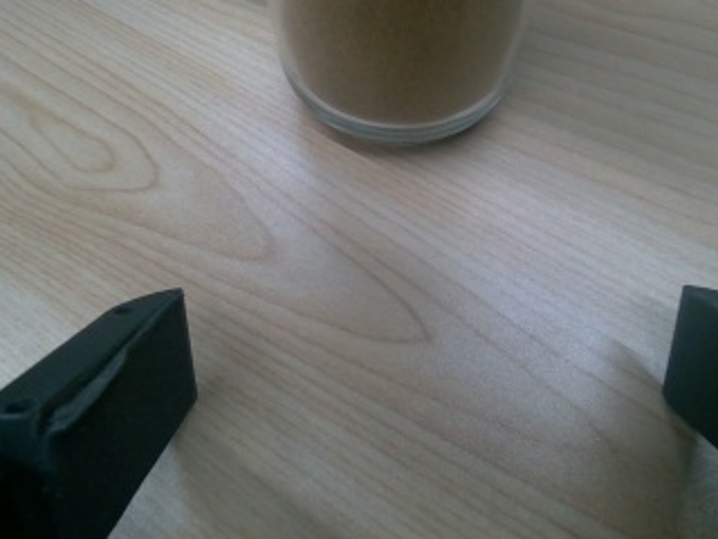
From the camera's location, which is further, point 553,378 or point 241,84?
point 241,84

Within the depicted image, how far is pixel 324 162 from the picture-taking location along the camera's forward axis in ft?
0.299

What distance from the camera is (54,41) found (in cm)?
11.0

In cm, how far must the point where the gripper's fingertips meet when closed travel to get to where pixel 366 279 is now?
3.5

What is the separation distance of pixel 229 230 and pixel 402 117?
3.5 centimetres

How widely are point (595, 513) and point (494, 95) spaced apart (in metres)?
0.069

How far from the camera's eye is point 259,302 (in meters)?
0.079

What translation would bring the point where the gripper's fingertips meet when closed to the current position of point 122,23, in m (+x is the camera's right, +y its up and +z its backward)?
(-0.067, 0.062, 0.000)

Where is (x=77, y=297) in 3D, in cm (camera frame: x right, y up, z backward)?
(-4.6, -0.5, -8.1)

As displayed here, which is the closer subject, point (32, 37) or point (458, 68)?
point (458, 68)

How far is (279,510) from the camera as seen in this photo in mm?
65

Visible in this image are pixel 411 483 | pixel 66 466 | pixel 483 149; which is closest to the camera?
pixel 66 466

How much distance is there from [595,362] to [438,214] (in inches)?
1.36

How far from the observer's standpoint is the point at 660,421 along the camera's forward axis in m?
0.067

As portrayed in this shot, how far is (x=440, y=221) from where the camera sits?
8.4cm

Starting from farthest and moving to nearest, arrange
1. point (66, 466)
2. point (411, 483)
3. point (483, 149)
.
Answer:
point (483, 149), point (411, 483), point (66, 466)

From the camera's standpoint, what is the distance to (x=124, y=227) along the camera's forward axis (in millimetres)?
87

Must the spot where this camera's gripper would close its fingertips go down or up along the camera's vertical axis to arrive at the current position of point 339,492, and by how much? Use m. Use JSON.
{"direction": "down", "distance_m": 0.023}

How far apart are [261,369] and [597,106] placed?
0.081m

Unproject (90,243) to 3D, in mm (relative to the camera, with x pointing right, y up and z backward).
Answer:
(-46, 4, -85)

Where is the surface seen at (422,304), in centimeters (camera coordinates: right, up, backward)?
(1.0, -0.5, -7.7)

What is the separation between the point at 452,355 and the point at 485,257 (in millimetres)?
18

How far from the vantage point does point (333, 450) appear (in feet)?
0.222

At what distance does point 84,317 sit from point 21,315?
0.010m

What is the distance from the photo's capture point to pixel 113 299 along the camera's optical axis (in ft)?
0.263

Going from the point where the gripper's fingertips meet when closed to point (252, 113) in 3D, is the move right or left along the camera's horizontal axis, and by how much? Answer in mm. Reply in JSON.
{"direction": "left", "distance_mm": 35}

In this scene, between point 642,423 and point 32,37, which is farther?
point 32,37
